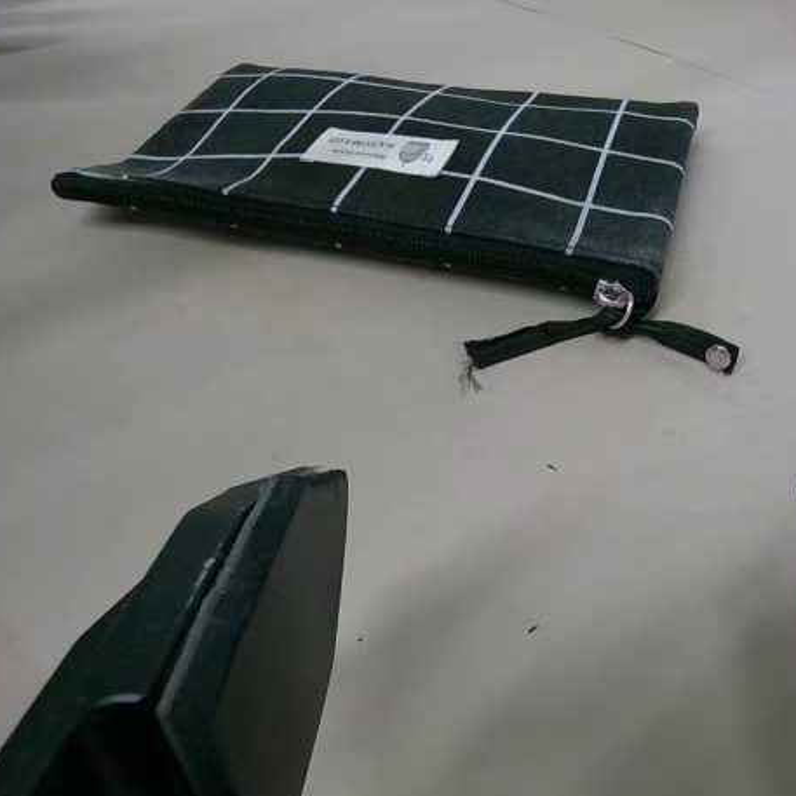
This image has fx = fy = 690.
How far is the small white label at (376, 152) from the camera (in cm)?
24.8
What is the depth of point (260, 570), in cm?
6.5
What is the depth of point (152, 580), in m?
0.063
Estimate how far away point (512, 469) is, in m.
0.164
